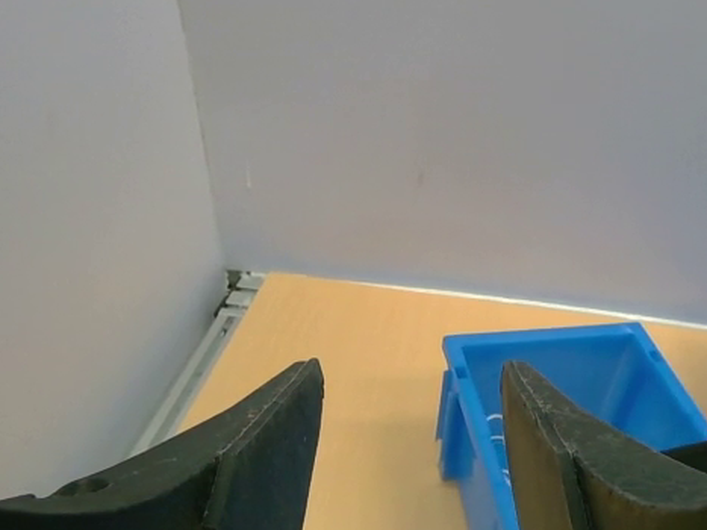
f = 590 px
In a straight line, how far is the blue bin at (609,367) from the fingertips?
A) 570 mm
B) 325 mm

B) 325 mm

